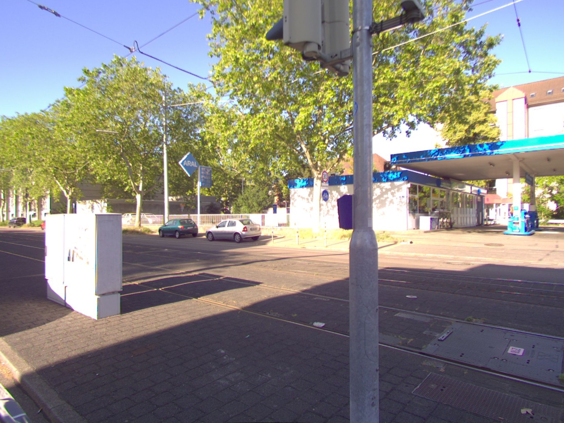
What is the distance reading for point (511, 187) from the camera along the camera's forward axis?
50.6m

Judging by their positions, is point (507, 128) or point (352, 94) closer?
point (352, 94)

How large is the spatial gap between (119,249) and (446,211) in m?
26.4

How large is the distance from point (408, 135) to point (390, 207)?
495 cm

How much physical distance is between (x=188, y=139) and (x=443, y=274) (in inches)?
1156

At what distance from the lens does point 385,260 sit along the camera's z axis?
37.9ft

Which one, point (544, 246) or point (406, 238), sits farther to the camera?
point (406, 238)

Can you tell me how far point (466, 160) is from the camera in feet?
73.0

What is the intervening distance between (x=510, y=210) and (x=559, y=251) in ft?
141

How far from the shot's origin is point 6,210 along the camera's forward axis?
77020 millimetres

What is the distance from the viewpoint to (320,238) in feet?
68.7

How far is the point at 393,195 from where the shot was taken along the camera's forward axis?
23578 mm

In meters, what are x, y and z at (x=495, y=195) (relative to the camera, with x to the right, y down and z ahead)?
(29.61, -2.21, 50.04)

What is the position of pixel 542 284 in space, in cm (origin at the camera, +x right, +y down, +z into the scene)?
(498, 136, 692)

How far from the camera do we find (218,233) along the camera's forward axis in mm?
22298

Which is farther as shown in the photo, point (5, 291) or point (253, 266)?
point (253, 266)

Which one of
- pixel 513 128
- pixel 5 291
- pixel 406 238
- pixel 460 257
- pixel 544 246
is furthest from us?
pixel 513 128

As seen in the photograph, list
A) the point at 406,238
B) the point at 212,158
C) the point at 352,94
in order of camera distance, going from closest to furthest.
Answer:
the point at 352,94 < the point at 406,238 < the point at 212,158

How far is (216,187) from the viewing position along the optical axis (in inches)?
2419

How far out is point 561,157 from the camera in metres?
21.7

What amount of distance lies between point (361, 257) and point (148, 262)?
23.5 feet

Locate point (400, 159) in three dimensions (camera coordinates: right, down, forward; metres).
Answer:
(7.67, -3.29, 23.12)

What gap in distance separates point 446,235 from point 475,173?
11308 mm
